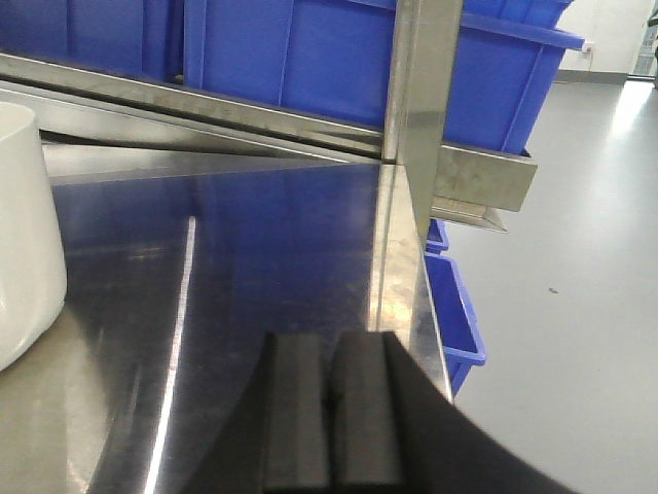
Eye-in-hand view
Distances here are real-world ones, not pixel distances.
> I'm wondering how far the spot at pixel column 607, row 252 is from the spot at pixel column 550, row 47.
182.8 centimeters
> What's the camera depth reading for the spot at pixel column 176, row 295?
34.1 centimeters
> Which sits closer to the camera, the spot at pixel column 607, row 252 or the spot at pixel column 550, row 47, in this frame?
the spot at pixel column 550, row 47
> At what distance from the camera does the spot at pixel column 153, row 260 appear?
38.0 centimeters
> How far from the camera would you say the spot at pixel column 553, row 463 is?
119.3 centimeters
> The spot at pixel column 115, row 330 — depth?
30.5 centimeters
> So how far away from us is the spot at pixel column 332, row 32 in this picture?
58.7 centimeters
